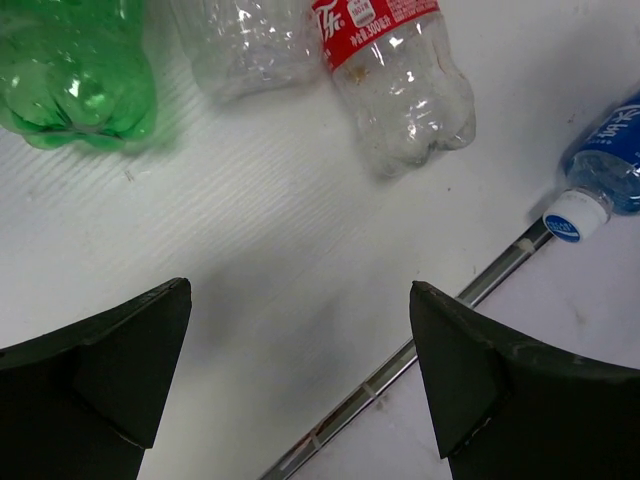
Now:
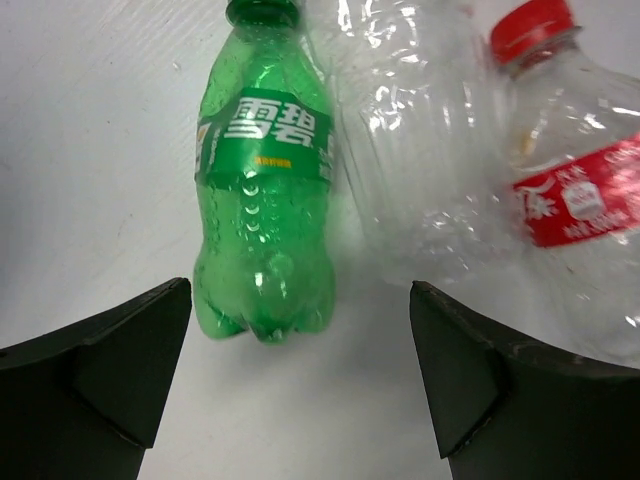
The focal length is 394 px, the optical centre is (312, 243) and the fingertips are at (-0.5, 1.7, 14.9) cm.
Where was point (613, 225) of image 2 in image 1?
[382, 28]
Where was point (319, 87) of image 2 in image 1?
out of view
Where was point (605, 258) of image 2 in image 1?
[382, 60]
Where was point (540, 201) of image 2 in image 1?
[331, 17]
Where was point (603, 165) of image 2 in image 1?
out of view
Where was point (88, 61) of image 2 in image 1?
out of view
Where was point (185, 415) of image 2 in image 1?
out of view
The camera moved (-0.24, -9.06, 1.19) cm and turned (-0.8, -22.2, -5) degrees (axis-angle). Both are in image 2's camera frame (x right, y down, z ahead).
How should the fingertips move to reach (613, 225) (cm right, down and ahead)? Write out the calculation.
In image 1: (382, 28)
Lens distortion: small
With the camera's turn undone = (382, 28) rotated by (0.8, 22.2, 5) degrees = (586, -3)
Disparity in y = -3 − 225 = -228 px
Pixels from centre = -3 − 243 = -246 px
Depth = (focal length × move down − pixels from centre × move ahead) / disparity = (394 × (-9.06) − (-246) × 1.19) / (-228) = (-3569.64 − (-292.74)) / (-228) = -3276.9 / (-228) = 14.4 cm
Right of the camera ≈ 11.2 cm
Down from the camera ≈ -0.7 cm
Offset = (right, down, depth) − fingertips = (11.2, -0.7, 14.4) − (-0.5, 1.7, 14.9) = (11.7, -2.4, -0.5) cm
Between the fingers? no
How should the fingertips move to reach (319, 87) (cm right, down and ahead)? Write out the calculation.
In image 1: out of view, so can't triangulate
Depth by eye ≈ 16.4 cm
Right of the camera = (x − centre x) × depth / focal length = (319 − 312) × 16.4 / 394 = 0.3 cm
Down from the camera = (y − centre y) × depth / focal length = (87 − 243) × 16.4 / 394 = -6.5 cm
Offset = (right, down, depth) − fingertips = (0.3, -6.5, 16.4) − (-0.5, 1.7, 14.9) = (0.8, -8.2, 1.5) cm
Between the fingers? no
